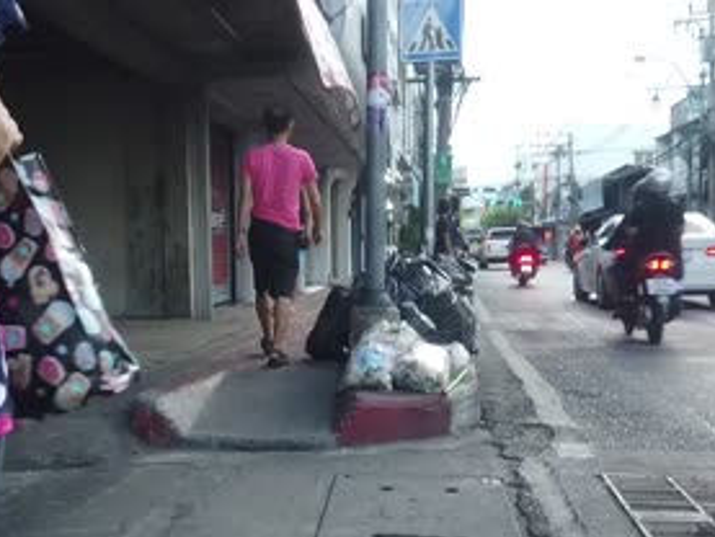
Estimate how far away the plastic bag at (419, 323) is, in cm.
739.8
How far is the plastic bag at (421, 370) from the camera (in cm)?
578.1
